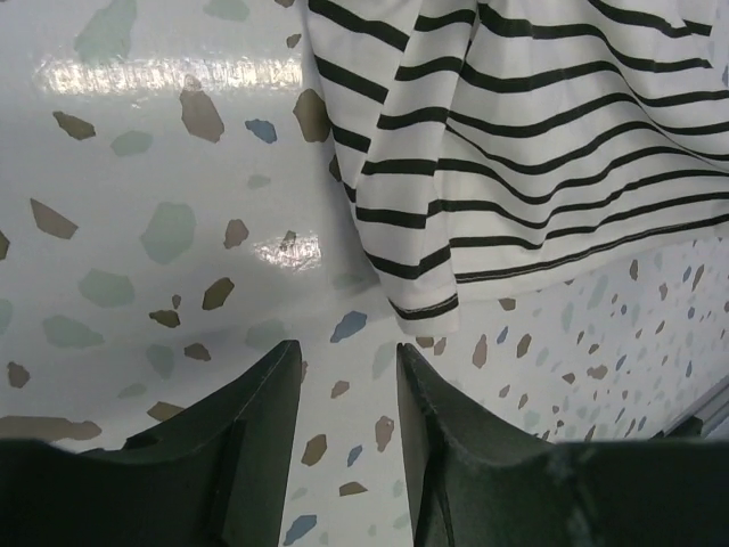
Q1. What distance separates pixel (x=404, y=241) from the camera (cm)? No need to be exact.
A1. about 18 centimetres

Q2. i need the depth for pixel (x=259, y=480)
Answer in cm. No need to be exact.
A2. about 9 centimetres

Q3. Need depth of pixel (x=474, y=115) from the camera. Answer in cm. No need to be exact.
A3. about 21 centimetres

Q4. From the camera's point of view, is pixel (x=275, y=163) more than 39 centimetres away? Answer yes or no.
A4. no

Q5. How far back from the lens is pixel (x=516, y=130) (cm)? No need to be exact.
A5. about 22 centimetres

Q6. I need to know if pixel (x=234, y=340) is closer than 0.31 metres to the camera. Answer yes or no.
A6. yes

